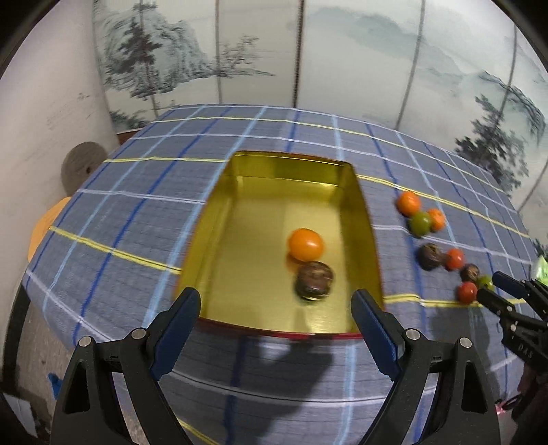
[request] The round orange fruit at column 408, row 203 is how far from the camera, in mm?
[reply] It's roughly 270 millimeters from the lens.
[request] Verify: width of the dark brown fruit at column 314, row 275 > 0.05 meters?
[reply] No.
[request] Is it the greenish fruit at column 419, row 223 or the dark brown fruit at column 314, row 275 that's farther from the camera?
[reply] Probably the greenish fruit.
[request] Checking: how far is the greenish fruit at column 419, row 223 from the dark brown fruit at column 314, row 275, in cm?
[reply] Straight line: 18.1 centimeters.
